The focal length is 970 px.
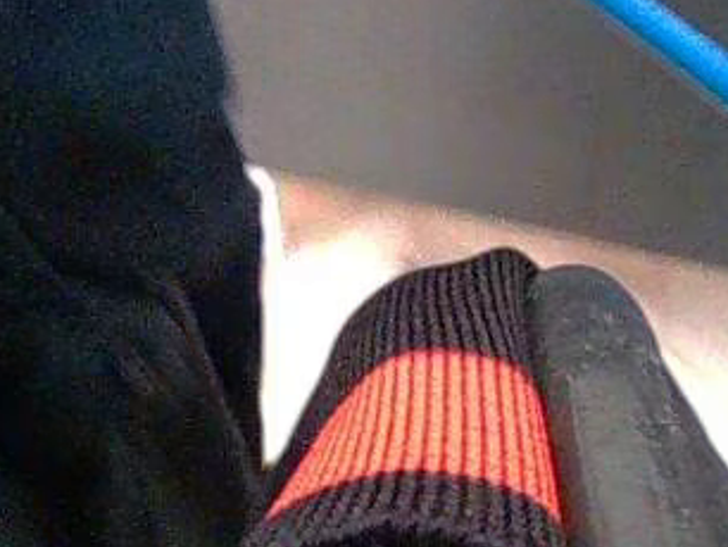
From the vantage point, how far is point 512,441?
6.0 cm

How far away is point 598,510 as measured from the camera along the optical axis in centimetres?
5.8

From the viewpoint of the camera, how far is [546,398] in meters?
0.067

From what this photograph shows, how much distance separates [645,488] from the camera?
0.059m

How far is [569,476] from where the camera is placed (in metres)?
0.061

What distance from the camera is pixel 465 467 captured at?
0.190ft

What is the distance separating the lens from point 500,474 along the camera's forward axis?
0.190 ft

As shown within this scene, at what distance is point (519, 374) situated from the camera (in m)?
0.067

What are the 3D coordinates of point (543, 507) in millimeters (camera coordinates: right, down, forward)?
(11, 14, 58)

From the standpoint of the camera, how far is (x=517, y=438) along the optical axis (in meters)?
0.061
